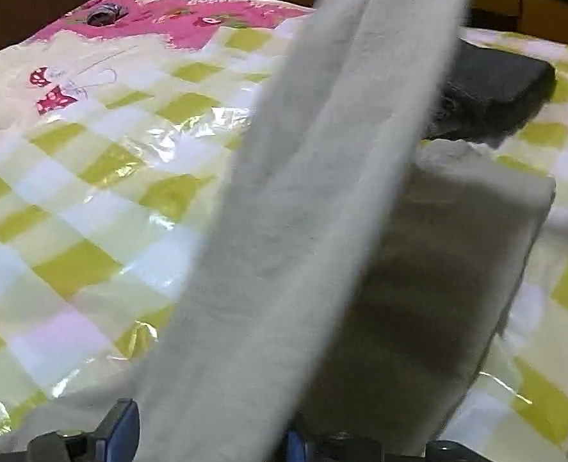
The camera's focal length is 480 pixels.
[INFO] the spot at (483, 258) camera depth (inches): 12
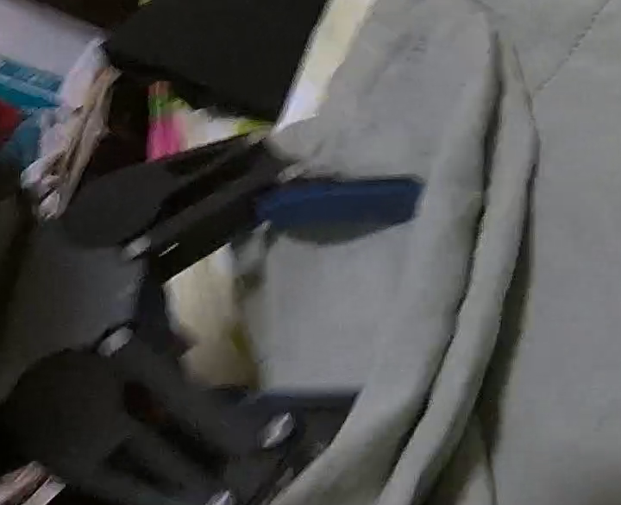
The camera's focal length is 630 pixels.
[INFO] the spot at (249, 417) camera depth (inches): 7
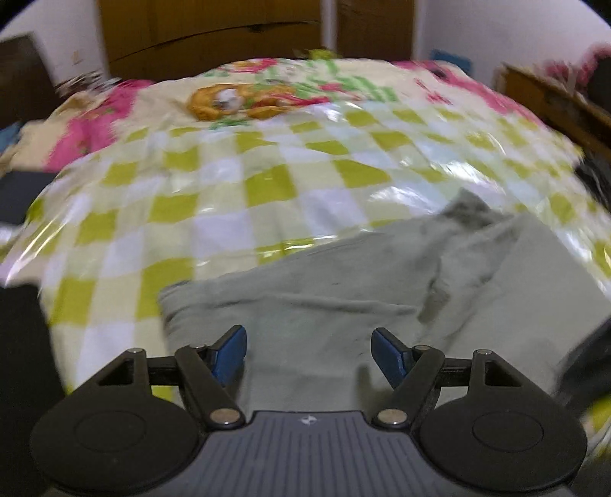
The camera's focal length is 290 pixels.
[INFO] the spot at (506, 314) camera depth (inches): 7
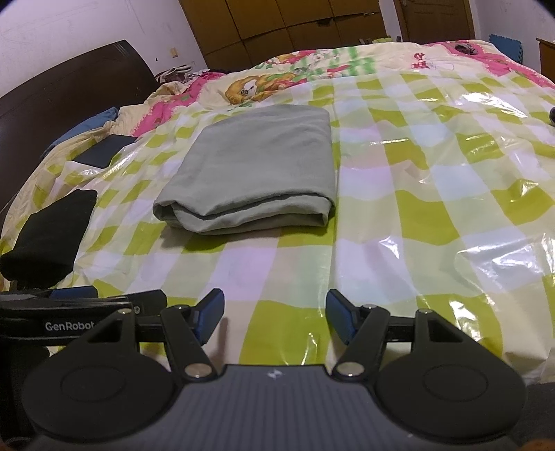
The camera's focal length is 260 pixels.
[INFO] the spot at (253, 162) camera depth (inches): 12
